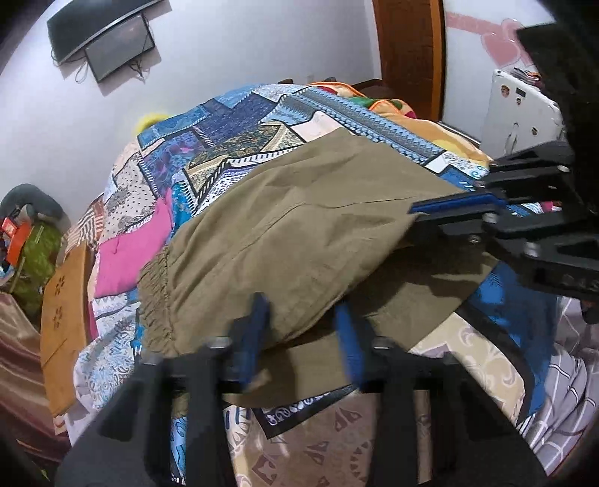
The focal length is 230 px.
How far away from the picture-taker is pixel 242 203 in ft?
0.693

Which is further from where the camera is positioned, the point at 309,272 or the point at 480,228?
the point at 309,272

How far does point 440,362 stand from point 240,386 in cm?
7.1

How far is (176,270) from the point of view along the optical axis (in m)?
0.168

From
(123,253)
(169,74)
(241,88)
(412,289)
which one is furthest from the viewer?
(169,74)

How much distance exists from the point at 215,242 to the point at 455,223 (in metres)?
0.173

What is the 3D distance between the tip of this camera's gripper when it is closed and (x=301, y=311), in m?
0.016

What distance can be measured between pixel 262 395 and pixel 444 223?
140mm

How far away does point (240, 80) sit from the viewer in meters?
1.260

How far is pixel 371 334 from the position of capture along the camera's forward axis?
8.5 centimetres

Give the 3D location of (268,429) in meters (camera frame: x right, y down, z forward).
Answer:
(-0.020, 0.115, 0.104)

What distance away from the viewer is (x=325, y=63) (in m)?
1.521

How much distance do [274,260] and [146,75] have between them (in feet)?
4.977

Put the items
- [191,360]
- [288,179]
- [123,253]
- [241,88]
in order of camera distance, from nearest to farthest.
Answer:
1. [191,360]
2. [288,179]
3. [123,253]
4. [241,88]

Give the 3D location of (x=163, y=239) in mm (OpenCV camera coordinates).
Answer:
(-226, -3, 331)

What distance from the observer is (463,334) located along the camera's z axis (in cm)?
10.7

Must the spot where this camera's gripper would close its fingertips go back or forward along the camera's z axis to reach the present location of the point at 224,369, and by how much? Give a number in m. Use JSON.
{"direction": "back", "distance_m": 0.064}

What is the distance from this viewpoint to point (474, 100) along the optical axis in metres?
0.804

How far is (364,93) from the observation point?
71.84 inches

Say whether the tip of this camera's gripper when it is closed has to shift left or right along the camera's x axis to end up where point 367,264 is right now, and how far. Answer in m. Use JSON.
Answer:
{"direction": "right", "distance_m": 0.034}

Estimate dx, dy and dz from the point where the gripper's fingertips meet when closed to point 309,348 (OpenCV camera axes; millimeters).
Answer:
(5, 27, -8)

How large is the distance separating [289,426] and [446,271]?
14.3cm

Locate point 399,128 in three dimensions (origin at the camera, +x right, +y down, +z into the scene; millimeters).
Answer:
(194, -221, 383)

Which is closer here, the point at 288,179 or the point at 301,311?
the point at 301,311

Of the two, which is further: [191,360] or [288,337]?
[288,337]

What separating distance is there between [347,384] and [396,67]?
2.448 meters

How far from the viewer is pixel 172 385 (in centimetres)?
5.7
